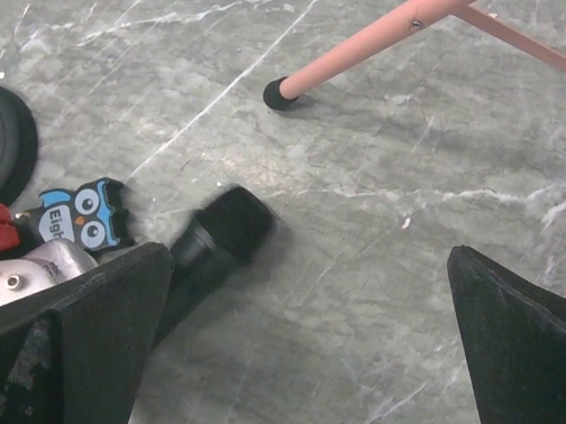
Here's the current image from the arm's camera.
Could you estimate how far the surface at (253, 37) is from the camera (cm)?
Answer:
34.9
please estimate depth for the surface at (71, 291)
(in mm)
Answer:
106
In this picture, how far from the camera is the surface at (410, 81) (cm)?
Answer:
32.0
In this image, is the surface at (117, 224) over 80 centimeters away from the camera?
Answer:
No.
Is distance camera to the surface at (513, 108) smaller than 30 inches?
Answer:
Yes.
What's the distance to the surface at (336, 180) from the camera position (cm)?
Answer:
32.4
